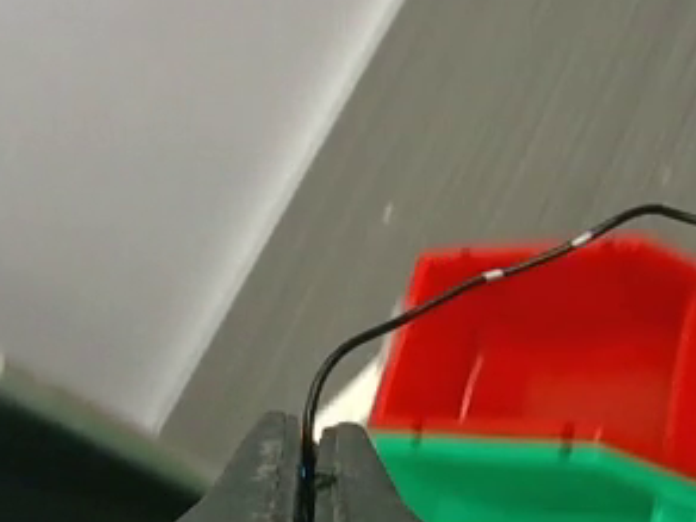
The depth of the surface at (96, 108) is 29.2 inches.
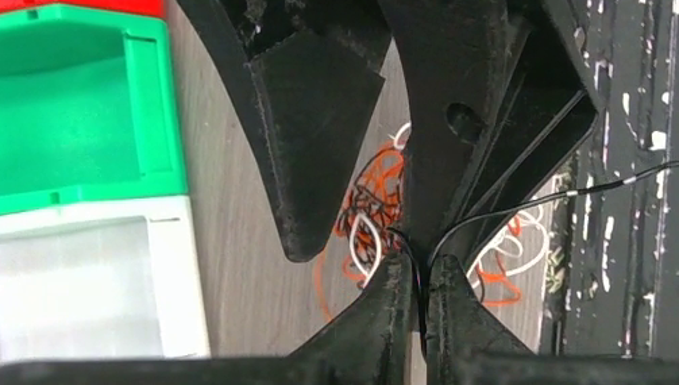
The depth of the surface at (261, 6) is 5.4 inches.
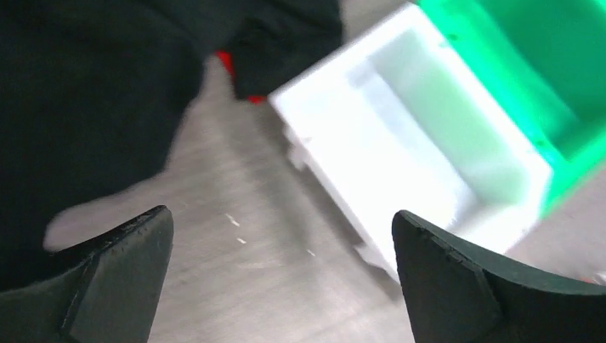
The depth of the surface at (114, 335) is 3.8 inches.
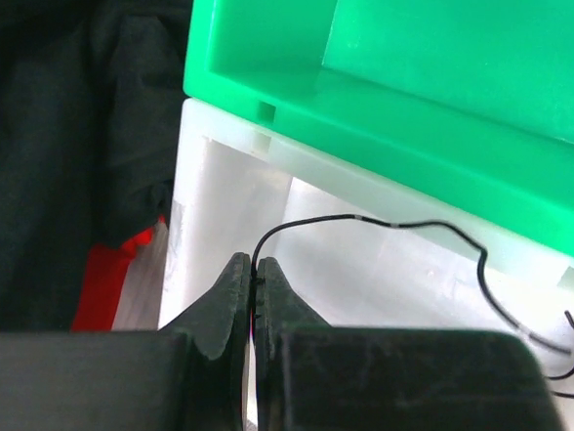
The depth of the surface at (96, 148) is 8.6 inches.
